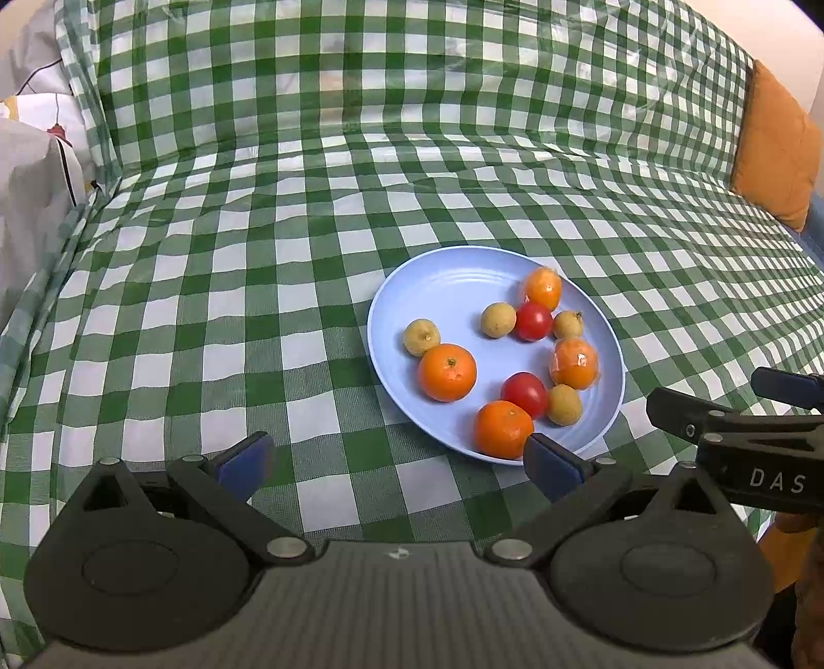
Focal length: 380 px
- closer one (the red tomato at pixel (x=521, y=389), the small yellow fruit at pixel (x=499, y=317)): the red tomato
- the small yellow fruit at pixel (x=499, y=317) physical width: 2.7 cm
- the light blue plate vs the checked cloth nearer: the light blue plate
